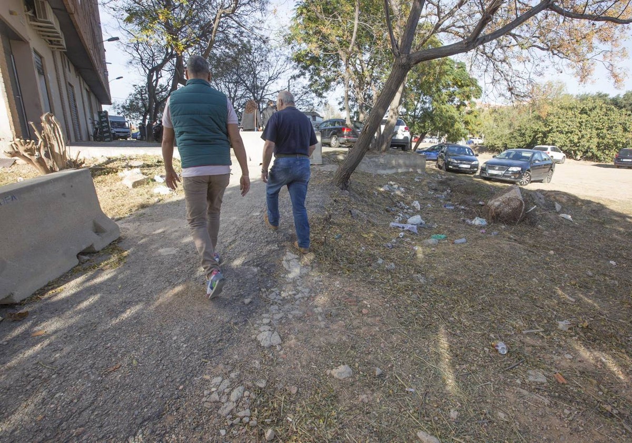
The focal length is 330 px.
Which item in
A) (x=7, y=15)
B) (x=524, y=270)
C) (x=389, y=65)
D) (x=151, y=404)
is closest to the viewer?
(x=151, y=404)

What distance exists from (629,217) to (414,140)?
3646cm

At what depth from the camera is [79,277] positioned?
127 inches

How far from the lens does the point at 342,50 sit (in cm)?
1245

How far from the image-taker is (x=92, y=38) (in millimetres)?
16609

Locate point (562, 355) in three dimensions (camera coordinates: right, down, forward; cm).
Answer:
(202, 110, 270)

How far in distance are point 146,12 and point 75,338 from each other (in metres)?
14.2

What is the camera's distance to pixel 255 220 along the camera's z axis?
4.57m

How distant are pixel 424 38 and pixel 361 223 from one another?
747 cm

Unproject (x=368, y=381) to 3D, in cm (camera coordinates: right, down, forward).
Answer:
(35, 108, 222)

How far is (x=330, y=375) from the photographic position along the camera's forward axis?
2.24 meters

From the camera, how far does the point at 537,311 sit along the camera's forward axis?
3408mm

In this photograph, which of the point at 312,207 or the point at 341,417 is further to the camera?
the point at 312,207

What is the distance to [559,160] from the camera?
1055 inches

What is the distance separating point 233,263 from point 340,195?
3.46 metres

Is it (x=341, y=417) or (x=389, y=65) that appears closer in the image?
(x=341, y=417)

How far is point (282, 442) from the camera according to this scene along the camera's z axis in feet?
5.91

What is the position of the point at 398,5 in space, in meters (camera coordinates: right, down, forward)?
(2.38, -6.24, 9.50)

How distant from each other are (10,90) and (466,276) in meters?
11.2

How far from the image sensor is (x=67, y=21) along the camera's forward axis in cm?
1213

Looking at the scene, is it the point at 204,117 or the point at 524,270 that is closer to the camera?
the point at 204,117

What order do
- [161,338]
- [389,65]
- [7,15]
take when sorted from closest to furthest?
[161,338], [7,15], [389,65]

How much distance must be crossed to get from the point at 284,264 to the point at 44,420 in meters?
2.18
